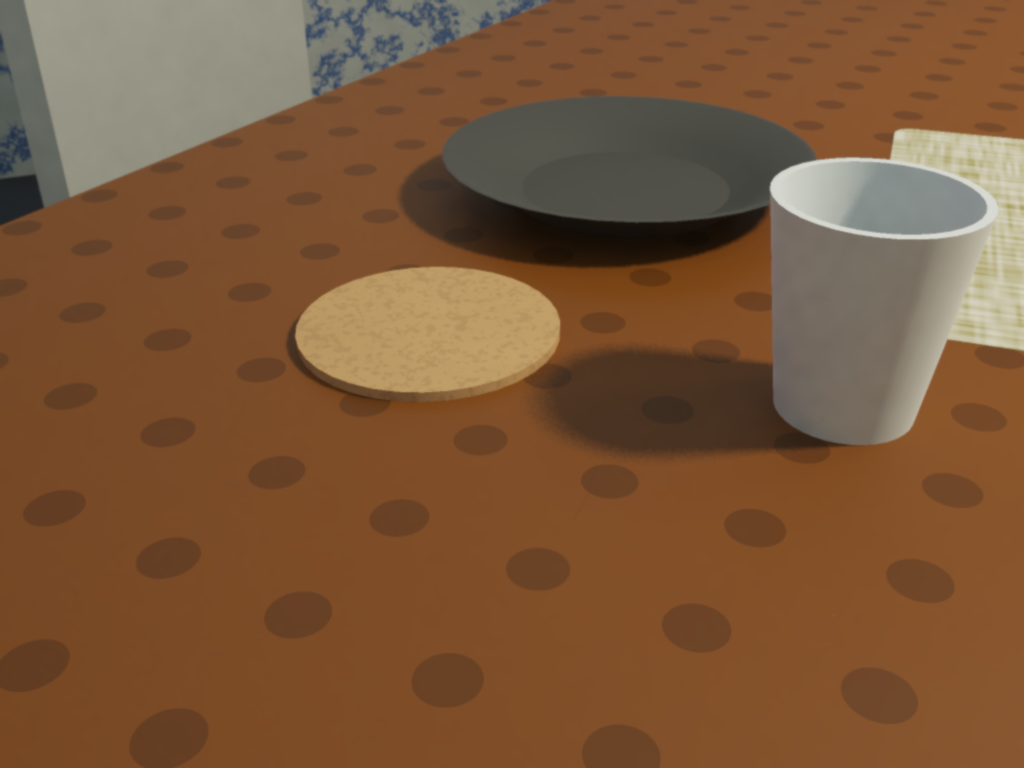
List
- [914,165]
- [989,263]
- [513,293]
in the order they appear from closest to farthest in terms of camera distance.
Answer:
[914,165] < [513,293] < [989,263]

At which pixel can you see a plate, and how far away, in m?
(624, 162), 0.576 m

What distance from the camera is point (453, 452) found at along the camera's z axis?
0.353 m

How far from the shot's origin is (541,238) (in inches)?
19.72

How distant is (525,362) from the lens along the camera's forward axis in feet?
1.295

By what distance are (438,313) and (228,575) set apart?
0.521ft

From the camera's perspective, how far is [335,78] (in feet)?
8.694

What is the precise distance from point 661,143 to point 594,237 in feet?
0.390

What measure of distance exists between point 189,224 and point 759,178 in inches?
11.07

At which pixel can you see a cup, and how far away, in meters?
(867, 289), 0.318 meters

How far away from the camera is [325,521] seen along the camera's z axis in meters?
0.322

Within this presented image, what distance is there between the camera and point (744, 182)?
21.30 inches

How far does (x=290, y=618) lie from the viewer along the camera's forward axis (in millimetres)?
287

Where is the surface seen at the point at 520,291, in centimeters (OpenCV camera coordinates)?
(0.4, -3.8, 44.5)

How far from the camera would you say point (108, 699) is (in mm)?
264

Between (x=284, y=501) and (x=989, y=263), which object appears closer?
(x=284, y=501)

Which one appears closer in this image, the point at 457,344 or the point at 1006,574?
the point at 1006,574

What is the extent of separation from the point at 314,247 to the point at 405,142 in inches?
5.89

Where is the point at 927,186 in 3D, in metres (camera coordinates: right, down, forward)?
(0.137, -0.065, 0.355)
